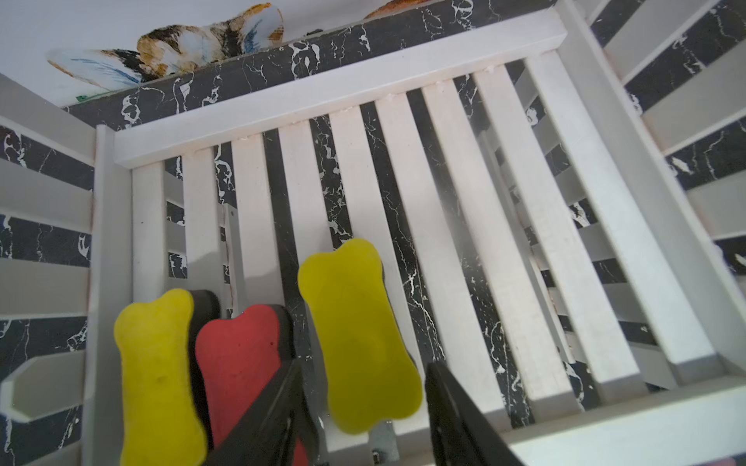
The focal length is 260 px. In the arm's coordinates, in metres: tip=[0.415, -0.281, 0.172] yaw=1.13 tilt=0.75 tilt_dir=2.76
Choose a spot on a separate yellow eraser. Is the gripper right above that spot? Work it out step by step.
Separate yellow eraser: pixel (359, 339)
Spot straight below the gripper: (366, 369)
Error right in the image ≈ -0.003 m
Error up in the image ≈ 0.011 m
Image right, in the arm's axes = (cos(yaw), sin(yaw)) = (cos(1.13), sin(1.13)) = (0.427, 0.904)
Image up, in the arm's axes = (-sin(yaw), cos(yaw)) = (-0.904, 0.427)
Move = error right × image right + error up × image up = -0.003 × (0.427, 0.904) + 0.011 × (-0.904, 0.427) = (-0.011, 0.002) m
New position = tip + move = (0.415, -0.281) + (-0.011, 0.002) = (0.404, -0.279) m
Length of the move = √((-0.011)² + 0.002²) = 0.011 m
Lined up (within 0.02 m)? 0.011 < 0.02, so yes
